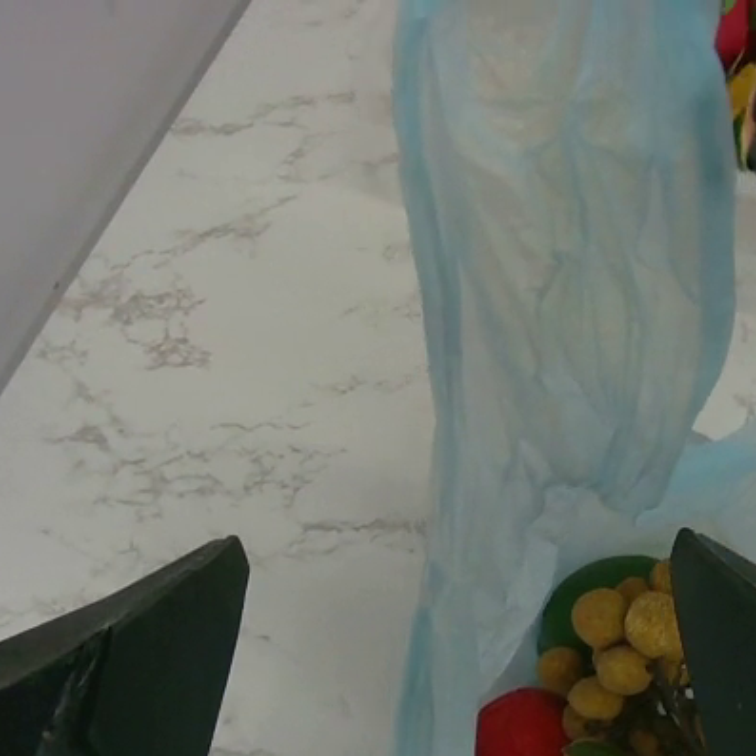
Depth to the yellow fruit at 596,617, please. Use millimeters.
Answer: The camera is 338 mm from the yellow fruit at 596,617.
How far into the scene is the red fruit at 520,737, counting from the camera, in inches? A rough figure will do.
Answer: 14 in or so.
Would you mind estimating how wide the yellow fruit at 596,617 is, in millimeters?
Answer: Probably around 23 mm.
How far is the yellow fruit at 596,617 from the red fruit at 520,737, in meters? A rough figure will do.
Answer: ~0.07 m
